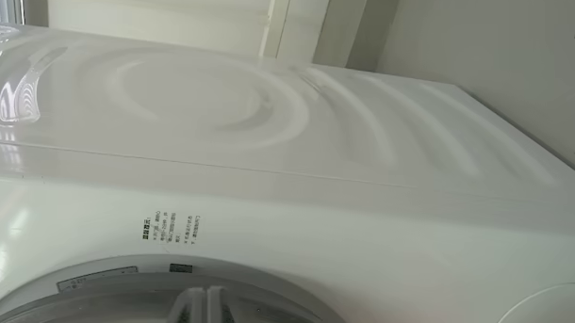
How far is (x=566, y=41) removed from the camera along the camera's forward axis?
0.70 meters

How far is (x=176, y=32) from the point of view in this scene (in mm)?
1336

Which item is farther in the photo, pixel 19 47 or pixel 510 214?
pixel 19 47

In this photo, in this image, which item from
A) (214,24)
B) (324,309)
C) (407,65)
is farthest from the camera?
(214,24)

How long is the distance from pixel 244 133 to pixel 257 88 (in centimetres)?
18.1

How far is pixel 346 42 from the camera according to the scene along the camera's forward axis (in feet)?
4.08

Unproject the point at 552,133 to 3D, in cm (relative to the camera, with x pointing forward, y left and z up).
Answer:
(68.8, -33.6, 3.0)

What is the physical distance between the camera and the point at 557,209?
0.51m

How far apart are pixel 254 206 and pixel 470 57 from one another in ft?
2.02

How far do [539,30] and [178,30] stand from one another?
889 millimetres

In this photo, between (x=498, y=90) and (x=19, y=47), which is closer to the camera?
(x=19, y=47)

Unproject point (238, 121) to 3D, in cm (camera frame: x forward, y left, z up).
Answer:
(55.9, 5.9, 4.6)

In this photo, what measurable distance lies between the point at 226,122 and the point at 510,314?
1.215ft

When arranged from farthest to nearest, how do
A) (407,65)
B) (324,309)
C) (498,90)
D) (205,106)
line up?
(407,65) > (498,90) > (205,106) > (324,309)

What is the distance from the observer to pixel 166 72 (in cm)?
67.4

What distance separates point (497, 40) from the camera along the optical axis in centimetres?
83.1

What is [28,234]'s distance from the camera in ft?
1.20

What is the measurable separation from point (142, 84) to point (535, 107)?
0.53m

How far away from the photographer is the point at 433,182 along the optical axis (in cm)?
50.4

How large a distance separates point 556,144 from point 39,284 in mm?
650

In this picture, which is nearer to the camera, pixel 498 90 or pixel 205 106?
pixel 205 106

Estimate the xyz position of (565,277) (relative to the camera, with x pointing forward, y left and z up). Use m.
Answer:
(0.512, -0.280, -0.120)

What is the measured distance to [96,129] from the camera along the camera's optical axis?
455 mm
